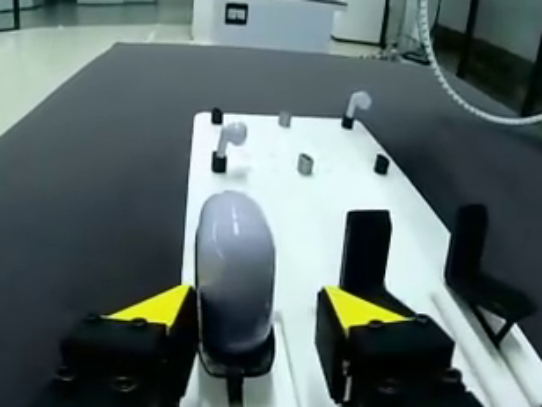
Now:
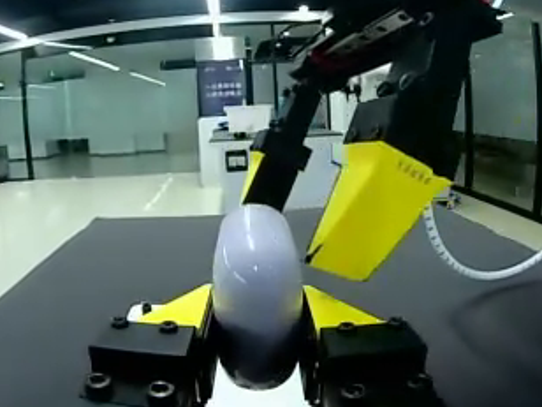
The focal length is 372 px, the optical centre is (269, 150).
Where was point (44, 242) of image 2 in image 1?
[29, 89]
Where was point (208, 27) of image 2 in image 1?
out of view
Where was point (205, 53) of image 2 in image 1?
out of view
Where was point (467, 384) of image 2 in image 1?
[538, 225]
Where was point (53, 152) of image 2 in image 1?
[40, 2]
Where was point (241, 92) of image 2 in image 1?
out of view
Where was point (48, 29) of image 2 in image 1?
out of view
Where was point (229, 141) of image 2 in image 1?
out of view
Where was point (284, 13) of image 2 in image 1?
out of view
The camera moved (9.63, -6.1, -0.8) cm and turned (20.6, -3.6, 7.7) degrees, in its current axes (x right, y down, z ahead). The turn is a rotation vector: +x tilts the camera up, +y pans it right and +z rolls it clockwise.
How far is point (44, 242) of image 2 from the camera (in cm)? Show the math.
In image 1: (29, 89)
Lens distortion: too large to triangulate
Depth ~ 232.3 cm
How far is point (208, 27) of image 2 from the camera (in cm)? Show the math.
In image 1: out of view, so can't triangulate
Depth ~ 471.9 cm
